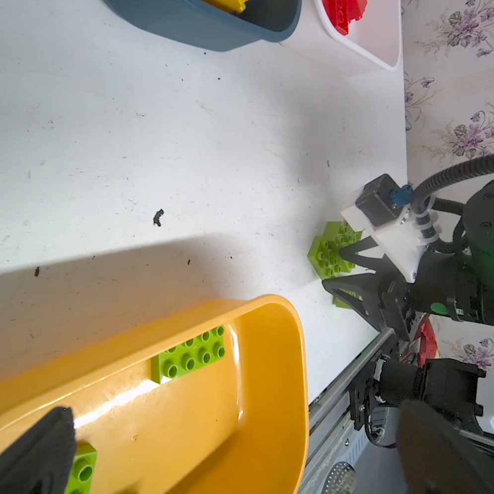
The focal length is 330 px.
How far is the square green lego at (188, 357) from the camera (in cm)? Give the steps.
Actual size ≈ 6.1 cm
Opposite edges: (151, 374), (223, 341)
Size in the image = √((223 − 151)² + (374 − 341)²) = 79 px
Distance = focal length × actual size / size in the image = 330 × 6.1 / 79 = 25.5 cm
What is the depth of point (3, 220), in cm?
17.4
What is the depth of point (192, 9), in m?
0.187
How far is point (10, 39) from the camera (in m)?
0.176
